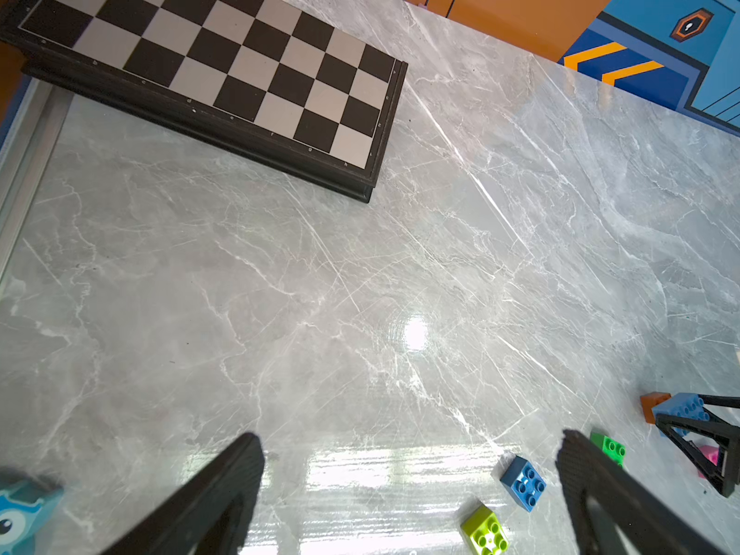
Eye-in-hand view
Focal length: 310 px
Which half, top or bottom, does the green brick at pixel column 482, row 528 occupy after the frame is given a three-quarter turn anticlockwise?
bottom

To move the light-blue lego brick at pixel column 522, row 480 to the centre of the picture, should it be slid right or left?
left

Suppose you stand behind the camera facing the same way. Which shoulder, left or right, is the green brick at pixel column 482, row 528 farther from?
left

Relative to the light-blue lego brick at pixel column 522, row 480, is steering to the left a move toward or away from it?
away from

